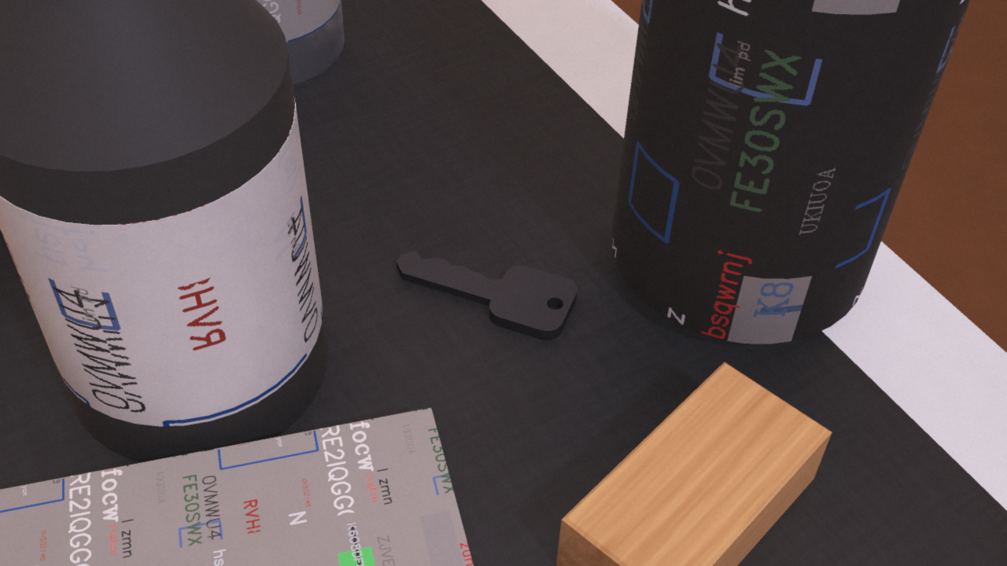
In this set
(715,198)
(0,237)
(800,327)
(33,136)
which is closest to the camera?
(33,136)

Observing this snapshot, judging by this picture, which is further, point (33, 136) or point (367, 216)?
point (367, 216)

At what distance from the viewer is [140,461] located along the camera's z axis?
9.75 inches

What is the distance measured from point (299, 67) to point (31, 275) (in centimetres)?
14.0

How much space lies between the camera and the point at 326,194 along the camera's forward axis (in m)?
0.31

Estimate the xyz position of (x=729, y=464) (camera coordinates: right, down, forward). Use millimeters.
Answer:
(45, 36, 229)

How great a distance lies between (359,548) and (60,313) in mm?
72

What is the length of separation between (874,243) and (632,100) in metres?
0.06

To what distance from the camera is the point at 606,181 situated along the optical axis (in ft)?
1.03

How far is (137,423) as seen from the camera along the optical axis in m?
0.24

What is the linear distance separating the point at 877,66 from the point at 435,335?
118mm

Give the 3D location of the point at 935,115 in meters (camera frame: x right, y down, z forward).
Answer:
(0.558, -0.217, 1.492)

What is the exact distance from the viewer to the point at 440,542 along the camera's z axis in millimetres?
223

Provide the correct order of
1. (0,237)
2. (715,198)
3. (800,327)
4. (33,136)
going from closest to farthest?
(33,136) < (715,198) < (800,327) < (0,237)

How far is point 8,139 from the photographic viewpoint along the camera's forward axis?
0.19 metres

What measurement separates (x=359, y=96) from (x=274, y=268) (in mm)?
125

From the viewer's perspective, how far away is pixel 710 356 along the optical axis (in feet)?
0.89

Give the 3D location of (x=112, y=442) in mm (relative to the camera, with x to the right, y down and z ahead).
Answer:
(-83, 34, 247)

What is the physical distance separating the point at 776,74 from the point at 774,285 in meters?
0.06

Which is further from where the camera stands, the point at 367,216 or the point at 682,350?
the point at 367,216

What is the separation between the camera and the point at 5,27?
185mm

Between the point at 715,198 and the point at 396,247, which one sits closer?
the point at 715,198

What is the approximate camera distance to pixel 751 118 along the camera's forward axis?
8.75 inches
